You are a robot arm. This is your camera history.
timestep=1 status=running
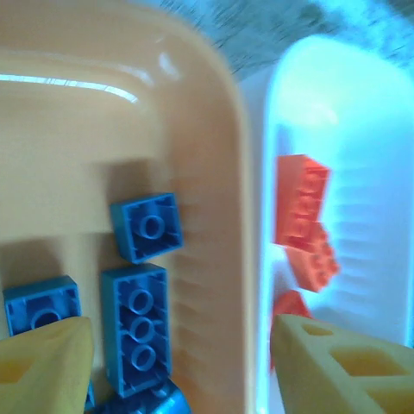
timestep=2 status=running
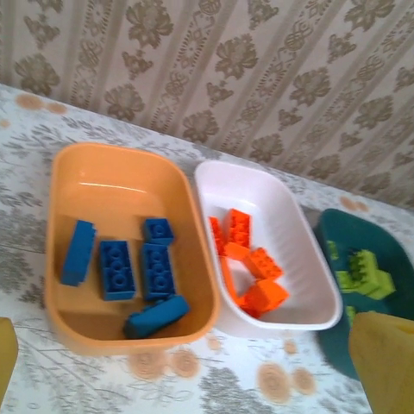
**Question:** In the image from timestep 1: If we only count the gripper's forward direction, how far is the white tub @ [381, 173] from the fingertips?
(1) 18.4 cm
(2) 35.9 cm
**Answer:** (1)

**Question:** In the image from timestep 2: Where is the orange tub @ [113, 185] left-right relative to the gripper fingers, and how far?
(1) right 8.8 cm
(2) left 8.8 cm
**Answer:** (2)

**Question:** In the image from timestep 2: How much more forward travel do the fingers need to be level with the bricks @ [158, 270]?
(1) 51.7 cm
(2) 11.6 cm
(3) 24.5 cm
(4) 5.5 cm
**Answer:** (3)

